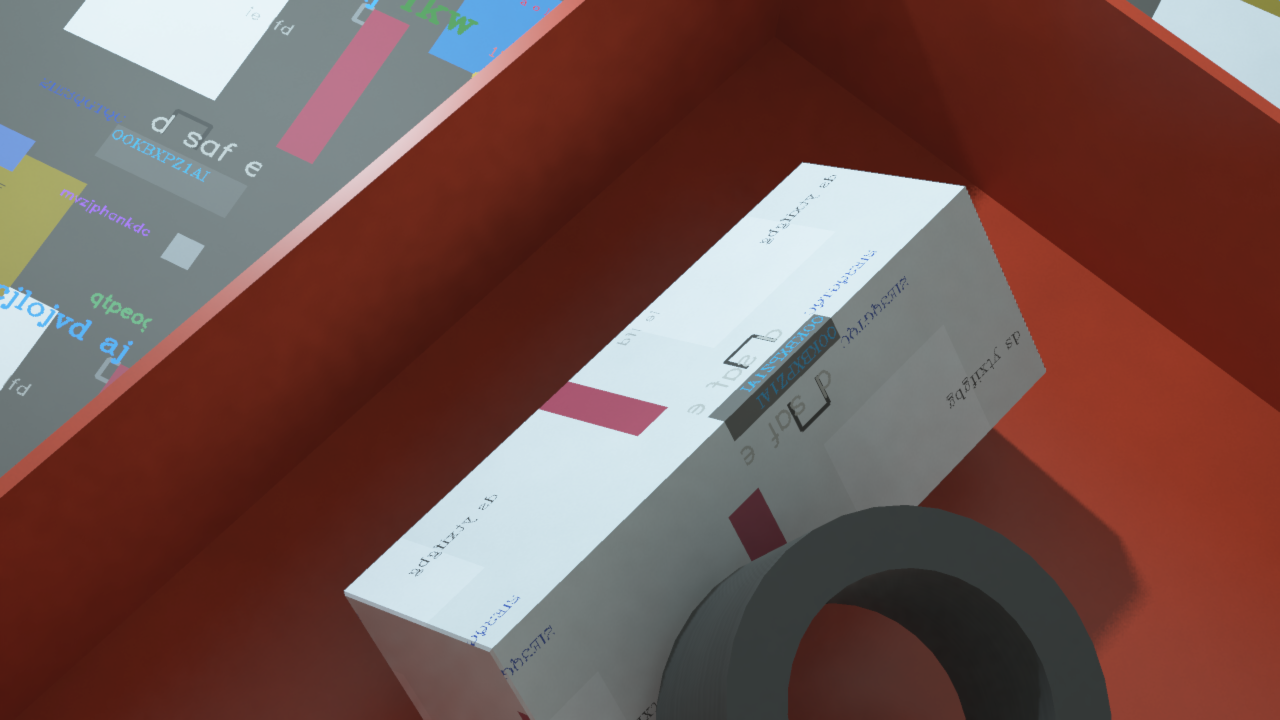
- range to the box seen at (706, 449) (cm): 75.0
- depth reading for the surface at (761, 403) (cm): 76.0
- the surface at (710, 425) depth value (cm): 75.4
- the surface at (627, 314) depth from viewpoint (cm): 87.9
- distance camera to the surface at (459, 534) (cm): 76.3
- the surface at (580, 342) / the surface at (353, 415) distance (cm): 7.4
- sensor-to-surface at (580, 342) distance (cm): 87.2
